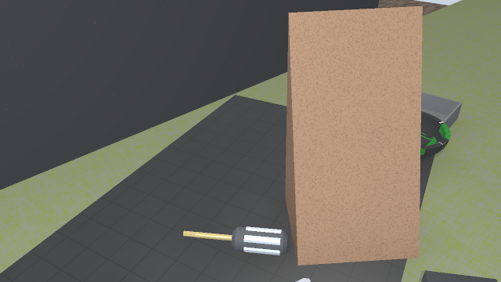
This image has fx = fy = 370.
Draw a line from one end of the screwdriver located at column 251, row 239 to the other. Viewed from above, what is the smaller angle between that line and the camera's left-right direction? 9 degrees
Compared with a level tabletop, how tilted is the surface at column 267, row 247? 67 degrees
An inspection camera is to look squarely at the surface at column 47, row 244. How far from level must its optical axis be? 88 degrees
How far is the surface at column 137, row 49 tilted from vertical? 0 degrees
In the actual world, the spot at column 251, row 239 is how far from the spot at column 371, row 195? 9 centimetres
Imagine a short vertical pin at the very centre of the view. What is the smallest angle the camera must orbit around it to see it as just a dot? 57 degrees
